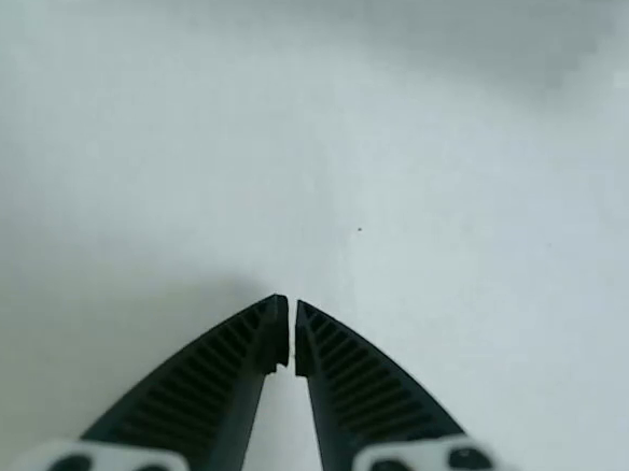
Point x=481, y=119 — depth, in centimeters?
14.5 centimeters
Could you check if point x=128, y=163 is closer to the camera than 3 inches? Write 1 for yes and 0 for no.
0
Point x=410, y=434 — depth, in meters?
0.086 meters
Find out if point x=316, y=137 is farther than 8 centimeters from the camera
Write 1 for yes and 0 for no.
1
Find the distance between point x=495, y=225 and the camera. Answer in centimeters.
14.4 centimeters
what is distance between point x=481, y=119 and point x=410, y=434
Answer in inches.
3.8 inches
